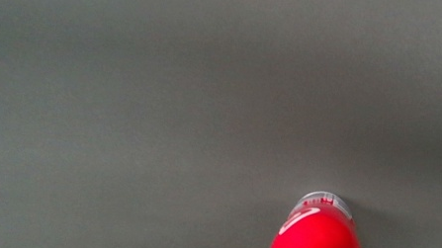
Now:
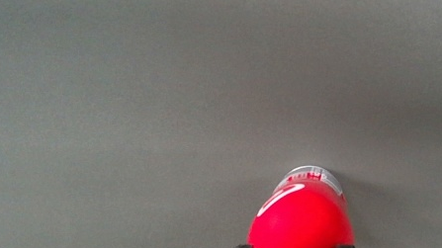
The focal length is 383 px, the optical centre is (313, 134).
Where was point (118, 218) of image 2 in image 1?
[144, 230]
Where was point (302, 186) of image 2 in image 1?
[317, 210]
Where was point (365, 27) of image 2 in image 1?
[378, 68]
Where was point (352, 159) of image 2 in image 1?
[361, 186]
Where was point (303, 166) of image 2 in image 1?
[316, 191]
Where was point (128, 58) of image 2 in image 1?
[164, 85]
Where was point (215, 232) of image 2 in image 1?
[232, 247]
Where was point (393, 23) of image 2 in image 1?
[403, 66]
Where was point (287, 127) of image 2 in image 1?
[303, 155]
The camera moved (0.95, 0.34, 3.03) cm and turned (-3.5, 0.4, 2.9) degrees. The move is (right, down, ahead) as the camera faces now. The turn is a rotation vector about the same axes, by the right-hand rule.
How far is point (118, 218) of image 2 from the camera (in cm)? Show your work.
In image 1: (144, 230)
Lens distortion: small
Corrected for the turn = (144, 230) rotated by (3.5, -0.4, -2.9) degrees = (148, 214)
Shift in x = 148 − 118 = 30 px
Pixels from centre = 148 − 313 = -165 px
Depth = (focal length × move right − pixels from centre × move ahead) ÷ shift = (383 × 0.95 − (-165) × 3.03) ÷ 30 = (363.85 − (-499.95)) ÷ 30 = 863.8 ÷ 30 = 28.8 cm
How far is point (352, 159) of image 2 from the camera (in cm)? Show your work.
In image 1: (361, 186)
Lens distortion: small
Corrected for the turn = (361, 186) rotated by (3.5, -0.4, -2.9) degrees = (360, 160)
Shift in x = 360 − 352 = 8 px, too small to triangulate
Depth ≈ 28.5 cm
